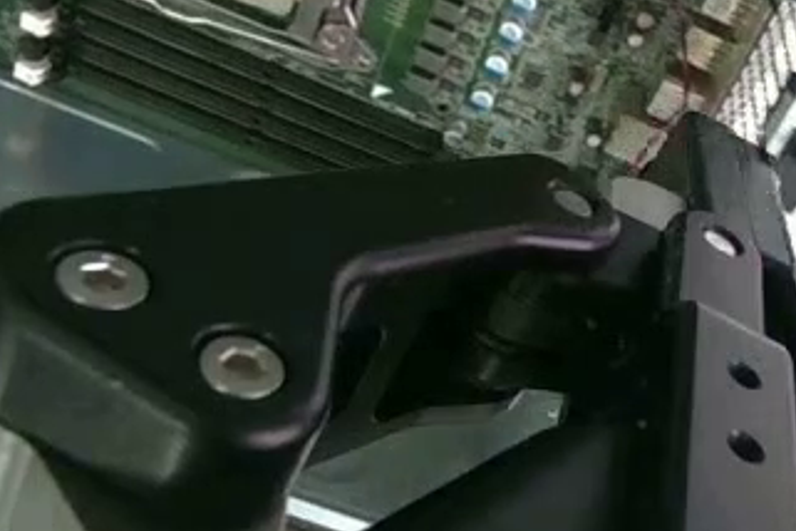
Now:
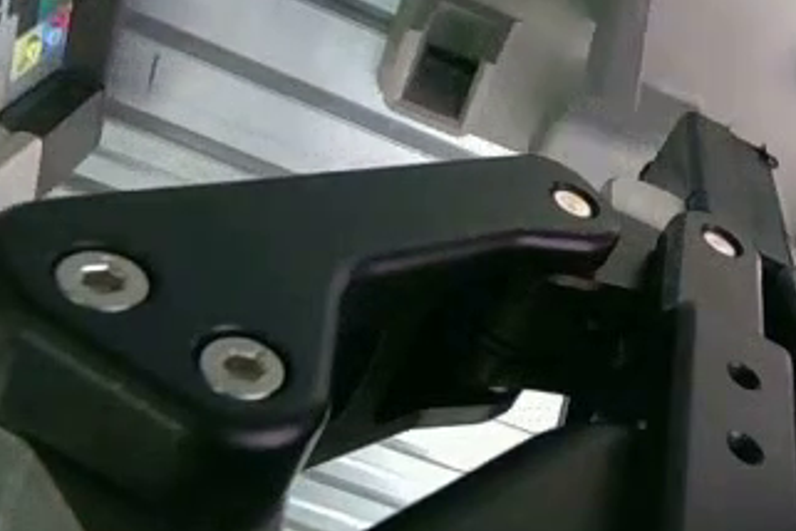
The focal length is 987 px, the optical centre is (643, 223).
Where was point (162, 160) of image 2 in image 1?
hidden
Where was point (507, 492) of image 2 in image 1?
on the gripper
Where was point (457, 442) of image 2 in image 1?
out of view
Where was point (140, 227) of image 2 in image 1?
on the gripper
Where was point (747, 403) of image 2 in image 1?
on the gripper
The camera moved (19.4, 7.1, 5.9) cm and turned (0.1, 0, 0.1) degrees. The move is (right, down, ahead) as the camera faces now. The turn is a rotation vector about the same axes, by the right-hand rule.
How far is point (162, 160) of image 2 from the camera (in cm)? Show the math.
Match in image 1: hidden, so can't triangulate
Depth ≈ 38.2 cm
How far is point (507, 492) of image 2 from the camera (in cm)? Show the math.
Match in image 1: it moves with the camera, so can't triangulate
Depth ≈ 7.8 cm
